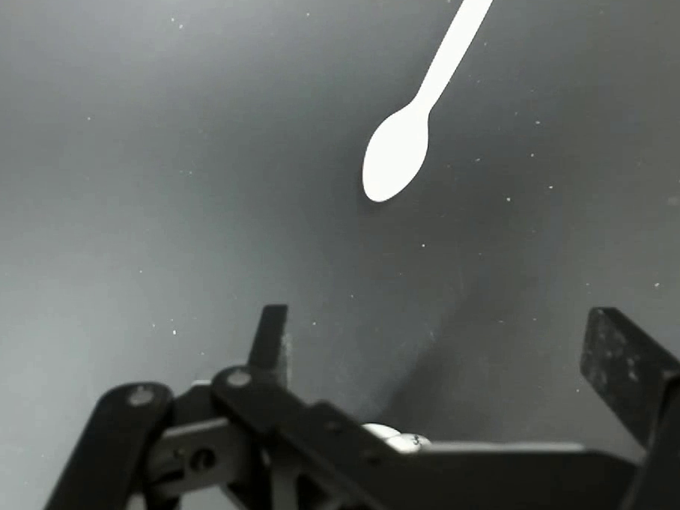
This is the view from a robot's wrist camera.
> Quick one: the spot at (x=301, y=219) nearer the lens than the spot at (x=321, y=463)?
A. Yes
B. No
B.
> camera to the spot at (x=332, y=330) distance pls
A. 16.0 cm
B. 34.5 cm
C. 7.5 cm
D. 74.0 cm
B.
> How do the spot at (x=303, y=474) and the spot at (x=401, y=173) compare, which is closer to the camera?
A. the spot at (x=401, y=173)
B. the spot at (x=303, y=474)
B.
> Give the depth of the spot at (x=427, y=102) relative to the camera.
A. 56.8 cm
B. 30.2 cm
B.
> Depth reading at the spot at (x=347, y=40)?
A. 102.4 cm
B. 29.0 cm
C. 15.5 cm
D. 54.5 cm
B.
